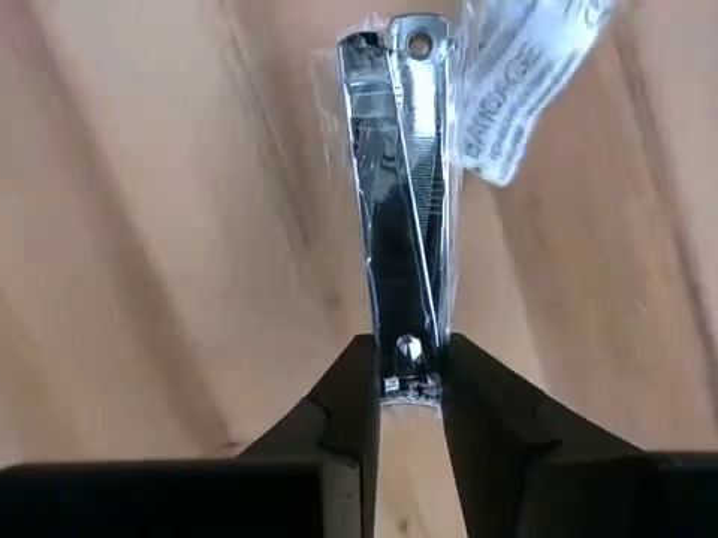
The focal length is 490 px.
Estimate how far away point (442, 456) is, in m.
0.136
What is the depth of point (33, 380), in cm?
14.2
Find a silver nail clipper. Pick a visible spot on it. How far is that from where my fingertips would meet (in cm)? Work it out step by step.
Where the fingertips would meet: at (415, 351), depth: about 10.9 cm
Silver nail clipper: at (394, 62), depth: about 9.3 cm
Ahead = object depth - fingertip depth = 9.3 - 10.9 = -1.6 cm
Right of the fingertips: about -0.6 cm
Down from the fingertips: about -5.8 cm
Total distance = sqrt(ahead^2 + right^2 + down^2) = sqrt((-1.6)^2 + (-0.6)^2 + (-5.8)^2) = 6.0 cm
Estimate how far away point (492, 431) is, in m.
0.068
